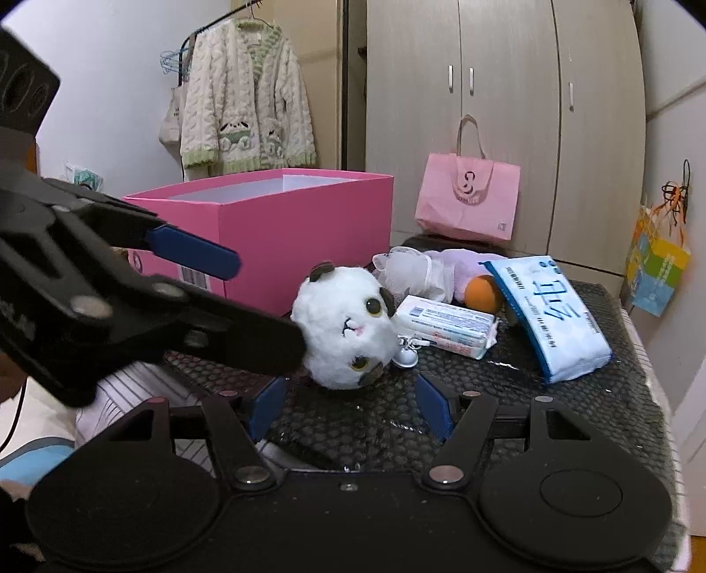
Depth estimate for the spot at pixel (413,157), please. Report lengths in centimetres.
107.3 cm

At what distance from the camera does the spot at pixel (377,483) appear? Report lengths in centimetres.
5.6 cm

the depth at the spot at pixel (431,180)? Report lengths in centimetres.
99.4 cm

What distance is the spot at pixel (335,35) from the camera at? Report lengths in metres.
1.049 m

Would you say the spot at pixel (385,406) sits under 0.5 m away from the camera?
Yes

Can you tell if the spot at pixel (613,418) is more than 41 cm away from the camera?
No

